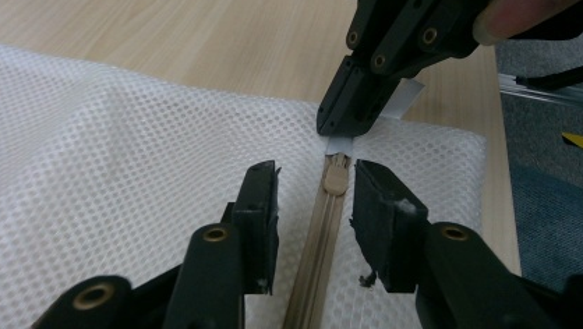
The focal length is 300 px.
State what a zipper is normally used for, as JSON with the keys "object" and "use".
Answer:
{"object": "zipper", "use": "opening and closing fabric items such as bags or clothes"}
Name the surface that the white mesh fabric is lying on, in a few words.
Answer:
A light wood-look tabletop
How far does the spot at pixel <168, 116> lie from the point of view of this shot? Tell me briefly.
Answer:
Maybe 16.2 centimetres.
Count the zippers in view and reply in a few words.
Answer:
One zipper
